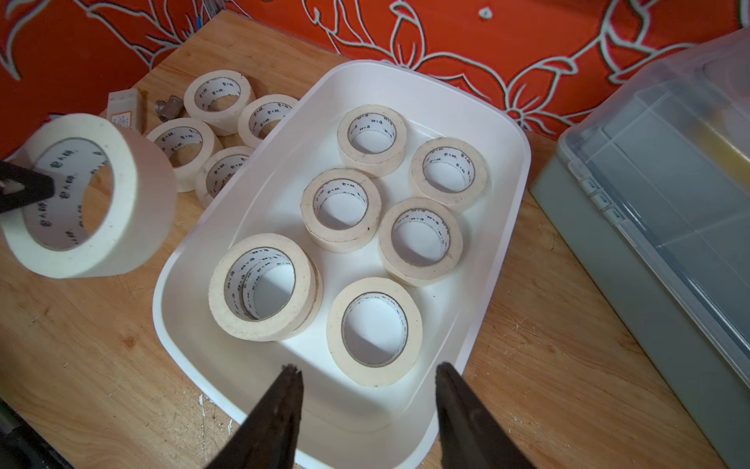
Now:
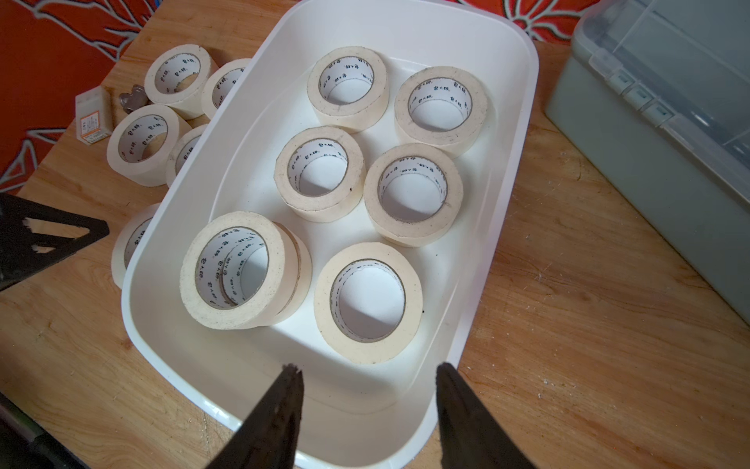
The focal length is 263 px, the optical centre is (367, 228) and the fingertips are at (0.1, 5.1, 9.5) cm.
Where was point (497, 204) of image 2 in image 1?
[493, 263]
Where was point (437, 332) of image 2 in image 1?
[433, 363]
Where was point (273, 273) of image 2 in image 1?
[298, 294]
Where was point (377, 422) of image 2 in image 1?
[373, 441]
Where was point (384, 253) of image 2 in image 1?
[392, 288]
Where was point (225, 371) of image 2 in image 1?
[238, 379]
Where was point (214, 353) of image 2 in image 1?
[229, 360]
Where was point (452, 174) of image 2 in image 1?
[455, 230]
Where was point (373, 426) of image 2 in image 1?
[370, 445]
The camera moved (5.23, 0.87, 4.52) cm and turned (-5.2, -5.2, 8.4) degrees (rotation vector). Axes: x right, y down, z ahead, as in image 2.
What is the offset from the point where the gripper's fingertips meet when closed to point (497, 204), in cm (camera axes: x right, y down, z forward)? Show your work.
Same point in image 1: (493, 263)
Lens distortion: small
With the camera's turn undone = (493, 263) rotated by (5.2, 5.2, -8.4) degrees = (525, 219)
Shift in x = 525 - 497 = 28 px
Pixels from centre = 525 - 367 = 158 px
Depth = (focal length · move right - pixels from centre · move ahead) / shift = (263 · 5.23 - 158 · 4.52) / 28 = (1375.49 - 714.16) / 28 = 661.33 / 28 = 23.6 cm
Right of the camera ≈ 11.7 cm
Down from the camera ≈ -2.0 cm
Offset = (right, down, depth) - fingertips = (11.7, -2.0, 23.6) - (0.1, 5.1, 9.5) = (11.6, -7.1, 14.1) cm
Is that point where the fingertips would close? no
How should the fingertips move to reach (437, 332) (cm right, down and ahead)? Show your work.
Same point in image 1: (433, 363)
Lens distortion: small
With the camera's turn undone = (433, 363) rotated by (5.2, 5.2, -8.4) degrees = (473, 325)
Shift in x = 473 - 437 = 36 px
Pixels from centre = 473 - 367 = 106 px
Depth = (focal length · move right - pixels from centre · move ahead) / shift = (263 · 5.23 - 106 · 4.52) / 36 = (1375.49 - 479.12) / 36 = 896.37 / 36 = 24.9 cm
Right of the camera ≈ 6.7 cm
Down from the camera ≈ 9.2 cm
Offset = (right, down, depth) - fingertips = (6.7, 9.2, 24.9) - (0.1, 5.1, 9.5) = (6.6, 4.1, 15.4) cm
Is that point where the fingertips would close? no
